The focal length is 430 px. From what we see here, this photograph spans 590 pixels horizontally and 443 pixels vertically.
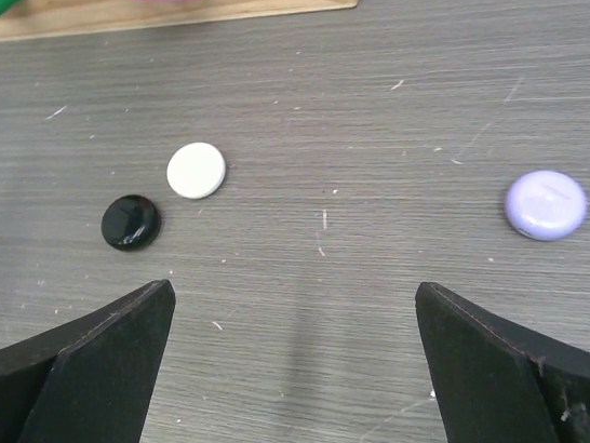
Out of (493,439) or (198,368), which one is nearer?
(493,439)

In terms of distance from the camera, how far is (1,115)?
0.458 m

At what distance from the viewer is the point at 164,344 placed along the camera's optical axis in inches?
5.69

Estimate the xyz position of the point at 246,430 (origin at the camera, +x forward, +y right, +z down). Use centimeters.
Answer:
(28.0, -3.2, 14.2)

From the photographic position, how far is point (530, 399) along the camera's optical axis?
0.075 metres

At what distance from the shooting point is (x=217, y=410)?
290 millimetres

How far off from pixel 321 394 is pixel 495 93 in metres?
0.271

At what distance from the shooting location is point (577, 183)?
0.285 m

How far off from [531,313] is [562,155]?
124 millimetres

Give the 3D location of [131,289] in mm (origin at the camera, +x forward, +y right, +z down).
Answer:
(342, -132, 55)

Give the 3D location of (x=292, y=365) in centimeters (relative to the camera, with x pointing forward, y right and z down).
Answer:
(29.2, -0.2, 10.1)

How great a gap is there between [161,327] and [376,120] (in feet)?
0.892

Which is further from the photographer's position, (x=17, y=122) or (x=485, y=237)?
(x=17, y=122)

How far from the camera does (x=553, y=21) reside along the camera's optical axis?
14.21 inches

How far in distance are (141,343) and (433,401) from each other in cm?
21.0

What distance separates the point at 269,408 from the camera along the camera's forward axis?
0.283m

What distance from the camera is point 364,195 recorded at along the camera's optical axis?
1.090ft

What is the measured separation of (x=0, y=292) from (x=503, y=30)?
1.611ft

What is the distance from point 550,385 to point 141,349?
103mm

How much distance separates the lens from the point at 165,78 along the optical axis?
0.427 m

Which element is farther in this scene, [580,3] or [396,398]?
[580,3]

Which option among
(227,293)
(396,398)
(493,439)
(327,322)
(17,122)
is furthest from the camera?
(17,122)

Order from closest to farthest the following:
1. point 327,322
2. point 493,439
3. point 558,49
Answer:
1. point 493,439
2. point 327,322
3. point 558,49
